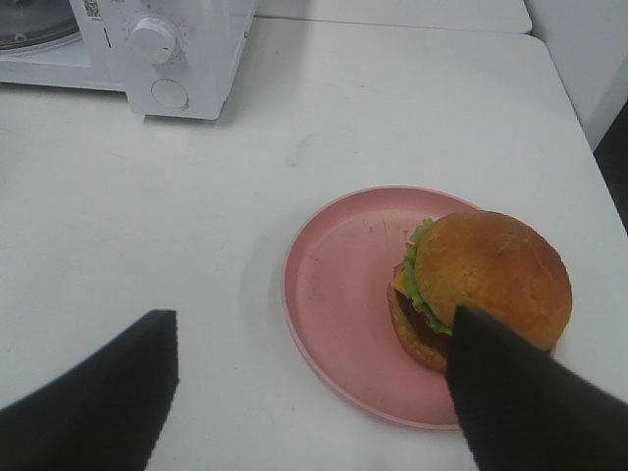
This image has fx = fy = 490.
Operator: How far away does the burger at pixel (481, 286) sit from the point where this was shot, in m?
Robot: That's 0.305 m.
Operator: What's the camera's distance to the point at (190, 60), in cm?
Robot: The depth is 46.3 cm.
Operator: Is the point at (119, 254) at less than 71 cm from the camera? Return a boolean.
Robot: True
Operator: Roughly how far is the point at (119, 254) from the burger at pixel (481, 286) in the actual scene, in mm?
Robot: ~298 mm
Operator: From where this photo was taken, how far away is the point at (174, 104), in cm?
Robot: Approximately 50.4 cm.
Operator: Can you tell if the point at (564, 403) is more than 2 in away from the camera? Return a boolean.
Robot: True
